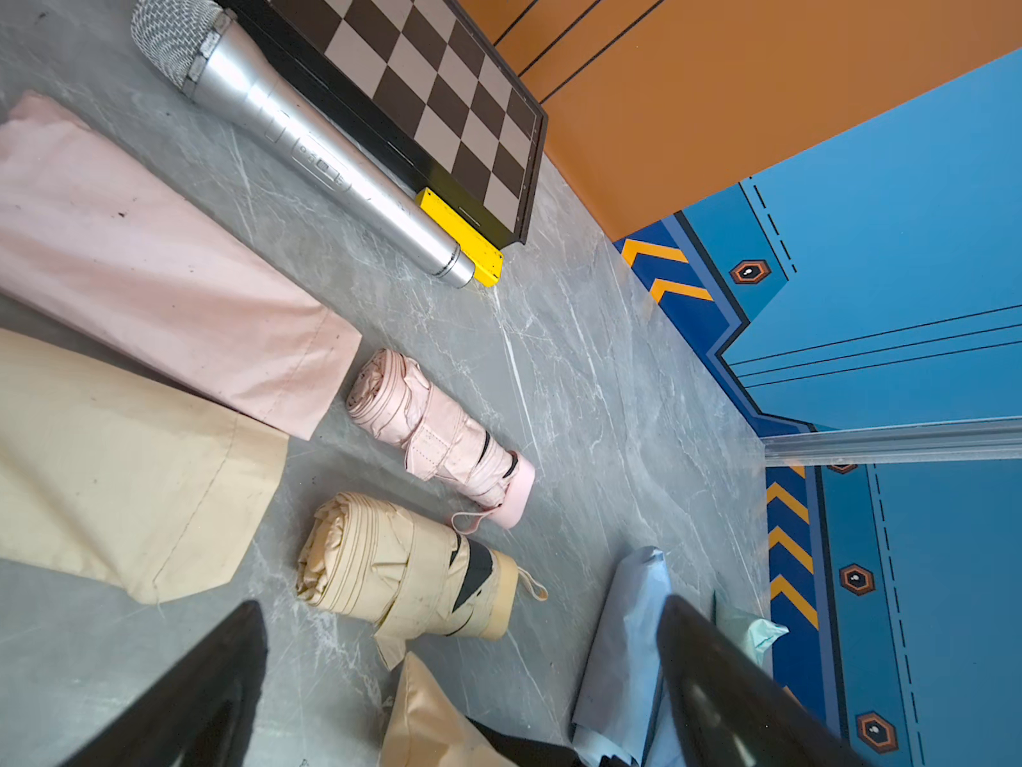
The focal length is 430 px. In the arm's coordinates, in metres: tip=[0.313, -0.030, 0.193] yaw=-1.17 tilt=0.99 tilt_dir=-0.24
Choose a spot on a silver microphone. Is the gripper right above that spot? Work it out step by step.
Silver microphone: at (191, 36)
Where the gripper would land: (246, 557)
Offset right in the image ≈ -0.061 m
Offset up in the image ≈ 0.235 m
Image right, in the arm's axes = (cos(yaw), sin(yaw)) = (cos(-1.17), sin(-1.17)) = (0.390, -0.921)
Image up, in the arm's axes = (-sin(yaw), cos(yaw)) = (0.921, 0.390)
Move = offset right * image right + offset up * image up = -0.061 * (0.390, -0.921) + 0.235 * (0.921, 0.390) = (0.193, 0.148) m
Target = tip + move = (0.313, -0.030) + (0.193, 0.148) = (0.506, 0.118) m
Distance to move = sqrt(0.193^2 + 0.148^2) = 0.243 m
Lined up (within 0.02 m)? 0.243 >= 0.02, so no
